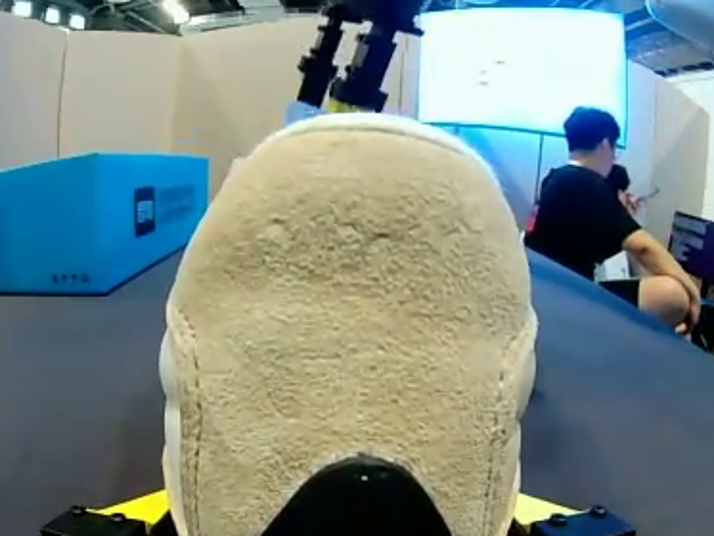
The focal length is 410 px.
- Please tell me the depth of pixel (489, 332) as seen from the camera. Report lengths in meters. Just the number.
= 0.069
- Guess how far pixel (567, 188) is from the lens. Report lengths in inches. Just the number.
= 46.4
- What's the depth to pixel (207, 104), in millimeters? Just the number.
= 2420
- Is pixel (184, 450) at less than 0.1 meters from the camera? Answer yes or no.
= yes
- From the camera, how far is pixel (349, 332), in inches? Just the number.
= 2.5
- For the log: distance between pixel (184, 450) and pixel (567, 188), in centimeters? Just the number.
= 135.9
